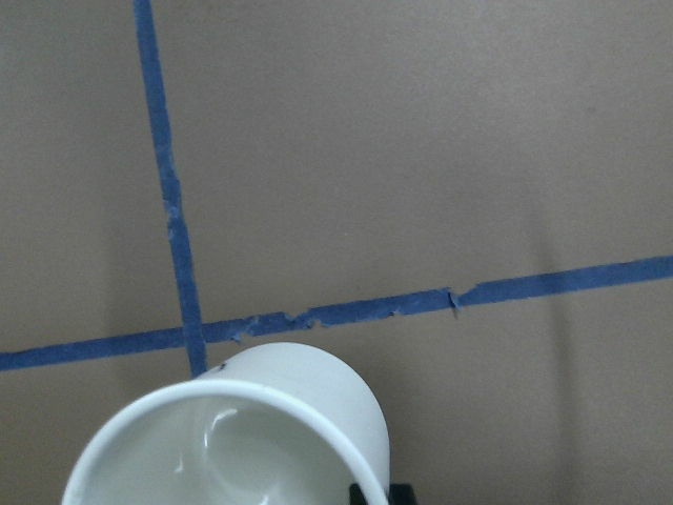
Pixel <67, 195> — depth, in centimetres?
24.6 centimetres
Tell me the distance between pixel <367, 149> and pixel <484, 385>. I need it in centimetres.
12.2 centimetres
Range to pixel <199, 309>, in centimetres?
23.7 centimetres
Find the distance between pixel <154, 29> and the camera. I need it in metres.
0.243 metres
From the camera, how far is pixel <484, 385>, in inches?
8.8 inches
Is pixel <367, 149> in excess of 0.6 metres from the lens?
nope
